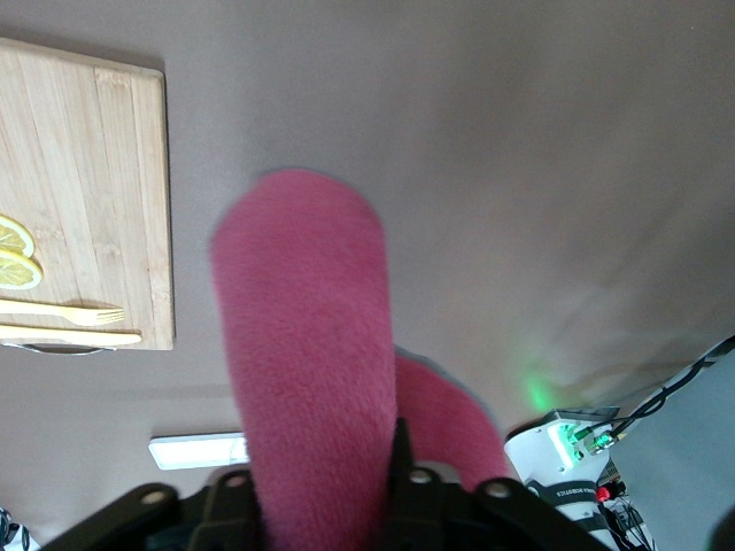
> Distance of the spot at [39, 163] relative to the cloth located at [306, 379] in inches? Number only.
13.1
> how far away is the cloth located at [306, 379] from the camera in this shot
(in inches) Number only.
5.0
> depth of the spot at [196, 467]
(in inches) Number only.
31.0
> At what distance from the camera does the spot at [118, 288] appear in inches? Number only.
17.6
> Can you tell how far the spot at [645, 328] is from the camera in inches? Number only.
26.5
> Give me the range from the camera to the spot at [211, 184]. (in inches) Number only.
15.1
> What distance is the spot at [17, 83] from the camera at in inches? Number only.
11.5
